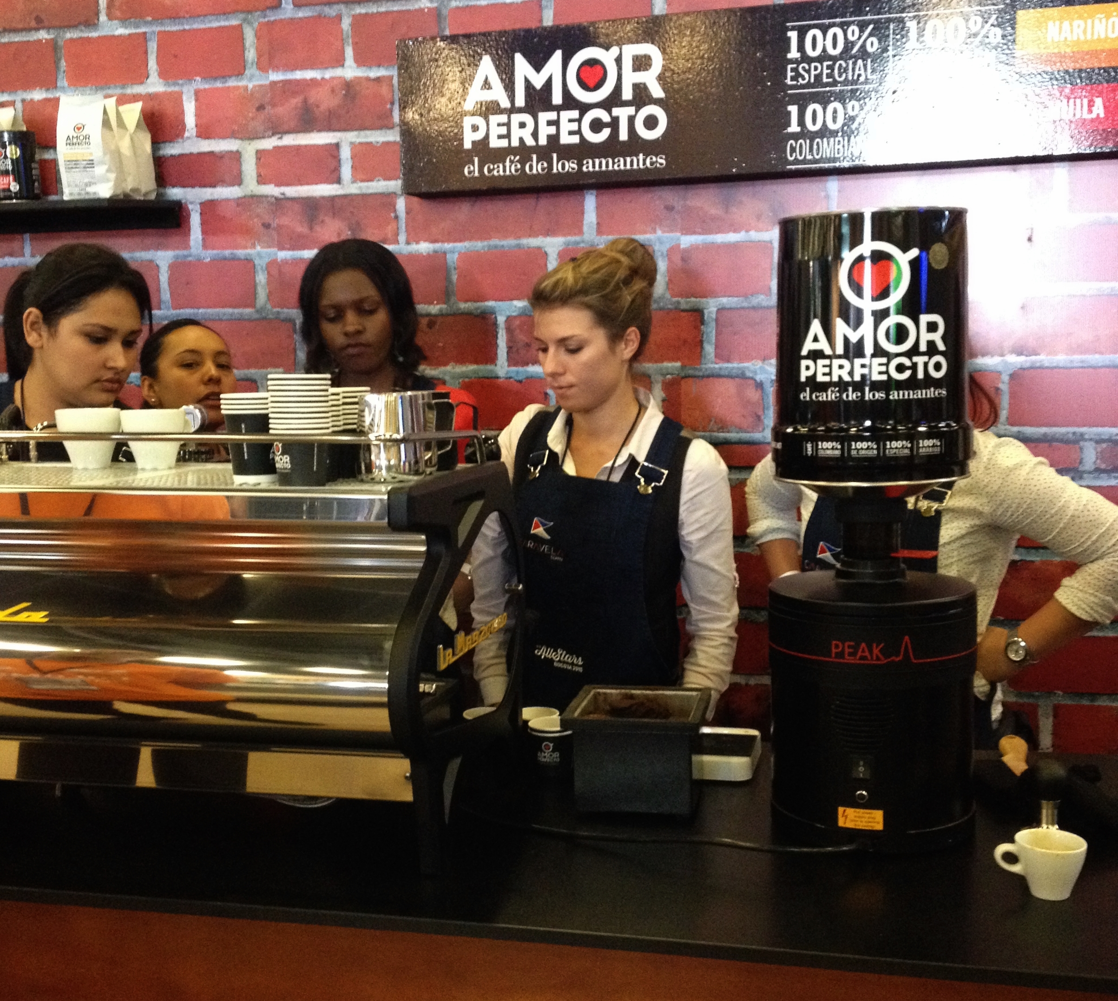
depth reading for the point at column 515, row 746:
2.14 m
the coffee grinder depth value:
1.83 m
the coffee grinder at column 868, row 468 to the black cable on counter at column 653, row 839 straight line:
0.49 m
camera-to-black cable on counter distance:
1.95 m
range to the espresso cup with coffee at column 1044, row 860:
1.79 m
